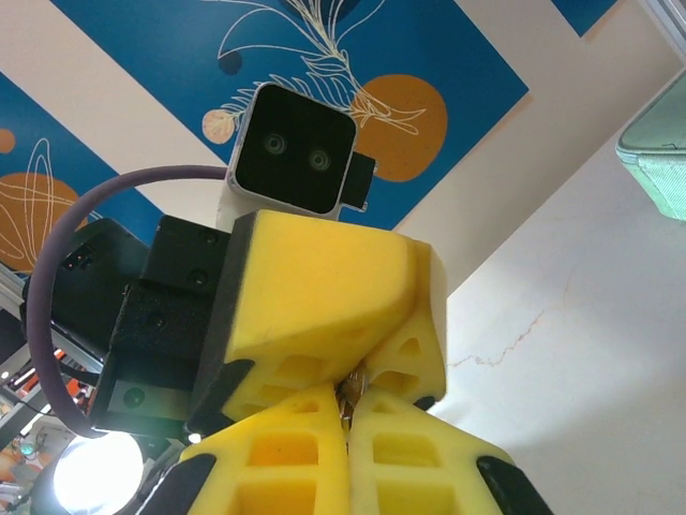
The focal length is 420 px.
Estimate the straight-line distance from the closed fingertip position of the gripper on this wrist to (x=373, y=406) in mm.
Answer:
14

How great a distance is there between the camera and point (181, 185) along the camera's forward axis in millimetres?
657

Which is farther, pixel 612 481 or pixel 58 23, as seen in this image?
pixel 58 23

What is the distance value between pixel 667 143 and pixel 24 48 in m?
0.802

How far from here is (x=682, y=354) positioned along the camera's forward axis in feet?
1.035

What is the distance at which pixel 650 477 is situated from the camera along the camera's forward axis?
274 millimetres

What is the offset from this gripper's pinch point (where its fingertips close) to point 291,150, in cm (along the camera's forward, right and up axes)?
(6.7, -2.0, 7.4)

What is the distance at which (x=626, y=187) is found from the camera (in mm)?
515

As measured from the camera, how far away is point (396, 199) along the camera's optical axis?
676 millimetres

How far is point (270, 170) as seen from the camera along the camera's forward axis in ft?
0.520

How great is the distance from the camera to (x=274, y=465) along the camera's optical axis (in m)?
0.073

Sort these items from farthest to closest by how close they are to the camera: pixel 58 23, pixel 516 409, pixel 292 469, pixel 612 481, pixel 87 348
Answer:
pixel 58 23
pixel 516 409
pixel 612 481
pixel 87 348
pixel 292 469

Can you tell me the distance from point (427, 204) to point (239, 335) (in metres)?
0.632

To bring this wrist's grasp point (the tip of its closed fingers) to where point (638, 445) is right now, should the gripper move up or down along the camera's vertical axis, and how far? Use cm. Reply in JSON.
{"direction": "down", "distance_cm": 9.9}

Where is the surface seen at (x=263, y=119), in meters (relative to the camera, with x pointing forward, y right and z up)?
(0.156, -0.029, 0.051)

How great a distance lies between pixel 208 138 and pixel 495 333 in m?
0.494

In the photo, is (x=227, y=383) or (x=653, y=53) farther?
(x=653, y=53)

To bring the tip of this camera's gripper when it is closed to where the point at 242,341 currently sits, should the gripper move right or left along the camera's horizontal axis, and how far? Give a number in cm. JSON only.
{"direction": "left", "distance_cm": 1.9}

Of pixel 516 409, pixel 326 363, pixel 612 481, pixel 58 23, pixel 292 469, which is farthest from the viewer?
pixel 58 23

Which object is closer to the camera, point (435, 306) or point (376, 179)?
point (435, 306)

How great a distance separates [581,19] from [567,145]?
18.7 centimetres

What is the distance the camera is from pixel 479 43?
2.087 ft

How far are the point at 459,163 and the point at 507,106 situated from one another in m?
0.115

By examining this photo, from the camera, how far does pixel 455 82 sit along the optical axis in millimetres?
646

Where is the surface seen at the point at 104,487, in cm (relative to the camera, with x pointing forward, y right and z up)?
(59.9, -34.0, -33.1)

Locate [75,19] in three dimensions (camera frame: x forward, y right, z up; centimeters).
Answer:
(59.7, -38.0, 34.0)

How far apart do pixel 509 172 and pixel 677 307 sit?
0.380 metres
